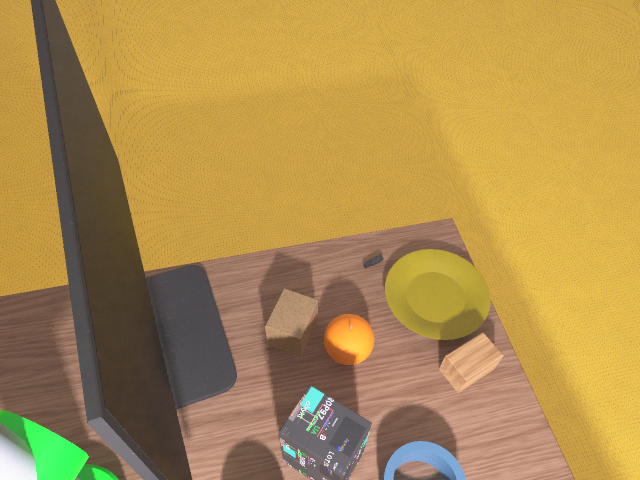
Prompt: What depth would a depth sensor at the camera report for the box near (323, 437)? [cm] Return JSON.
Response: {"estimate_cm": 60.2}

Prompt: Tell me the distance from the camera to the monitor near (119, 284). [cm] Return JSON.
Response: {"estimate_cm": 48.9}

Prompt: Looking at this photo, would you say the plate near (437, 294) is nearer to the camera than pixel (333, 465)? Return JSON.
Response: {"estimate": false}

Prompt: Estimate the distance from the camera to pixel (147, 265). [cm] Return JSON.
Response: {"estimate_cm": 173.0}

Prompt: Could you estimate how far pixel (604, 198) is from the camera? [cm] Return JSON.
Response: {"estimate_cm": 192.9}

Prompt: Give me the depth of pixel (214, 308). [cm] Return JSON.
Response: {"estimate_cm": 82.4}

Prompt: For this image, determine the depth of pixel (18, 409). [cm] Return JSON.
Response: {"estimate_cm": 73.9}

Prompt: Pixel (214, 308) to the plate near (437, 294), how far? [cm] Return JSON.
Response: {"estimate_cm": 34.3}

